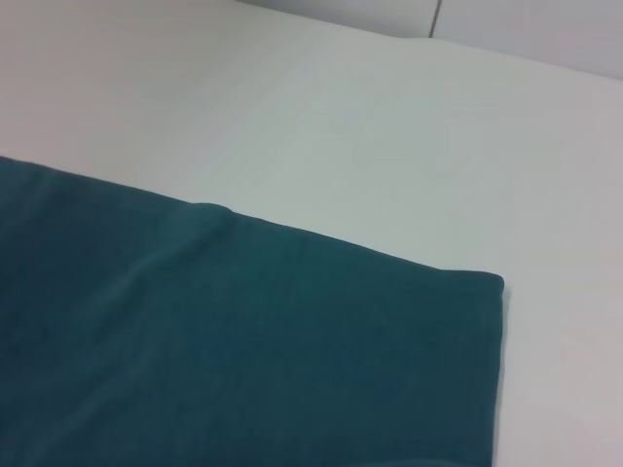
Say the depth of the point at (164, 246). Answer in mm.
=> Roughly 417 mm.
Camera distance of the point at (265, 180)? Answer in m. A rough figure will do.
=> Maybe 0.49 m.
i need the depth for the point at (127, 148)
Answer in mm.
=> The point at (127, 148) sits about 500 mm away.
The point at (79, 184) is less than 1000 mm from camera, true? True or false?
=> True
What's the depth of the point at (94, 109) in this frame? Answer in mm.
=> Approximately 539 mm.
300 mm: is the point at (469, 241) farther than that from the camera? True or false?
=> True
